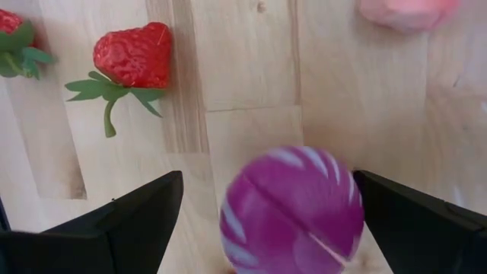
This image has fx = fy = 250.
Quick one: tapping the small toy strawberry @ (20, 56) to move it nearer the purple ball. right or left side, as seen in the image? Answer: left
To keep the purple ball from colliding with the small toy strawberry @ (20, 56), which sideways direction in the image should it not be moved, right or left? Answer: left
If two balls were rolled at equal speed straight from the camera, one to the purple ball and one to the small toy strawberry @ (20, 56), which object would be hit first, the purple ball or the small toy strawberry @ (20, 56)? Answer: the purple ball
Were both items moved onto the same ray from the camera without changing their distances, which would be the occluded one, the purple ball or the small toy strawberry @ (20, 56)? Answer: the small toy strawberry
